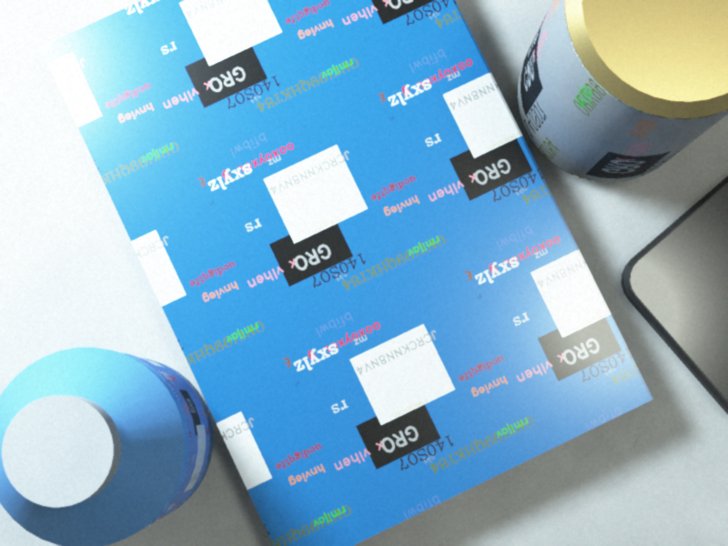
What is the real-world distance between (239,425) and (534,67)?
158mm

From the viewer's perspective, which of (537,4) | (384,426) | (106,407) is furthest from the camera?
(537,4)

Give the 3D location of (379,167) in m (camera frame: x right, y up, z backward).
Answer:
(0.006, 0.037, -0.496)

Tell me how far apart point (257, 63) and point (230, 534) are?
0.553 feet

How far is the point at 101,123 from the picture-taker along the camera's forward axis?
49.6cm

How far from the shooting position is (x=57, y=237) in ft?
1.678

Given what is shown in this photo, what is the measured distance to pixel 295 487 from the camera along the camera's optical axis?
48.5cm

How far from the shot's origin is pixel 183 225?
0.493 m

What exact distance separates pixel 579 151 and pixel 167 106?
145 mm

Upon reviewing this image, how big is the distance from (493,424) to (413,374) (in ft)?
0.108

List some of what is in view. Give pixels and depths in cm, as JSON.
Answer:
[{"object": "bottle", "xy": [99, 445], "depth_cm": 37.7}]

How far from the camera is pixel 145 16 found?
500 mm

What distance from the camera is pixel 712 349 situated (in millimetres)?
502

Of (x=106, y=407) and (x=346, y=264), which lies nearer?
(x=106, y=407)

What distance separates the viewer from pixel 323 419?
19.17 inches

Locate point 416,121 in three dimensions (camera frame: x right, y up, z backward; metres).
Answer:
(0.019, 0.054, -0.497)

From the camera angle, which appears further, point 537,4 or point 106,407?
point 537,4

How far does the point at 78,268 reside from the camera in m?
0.511
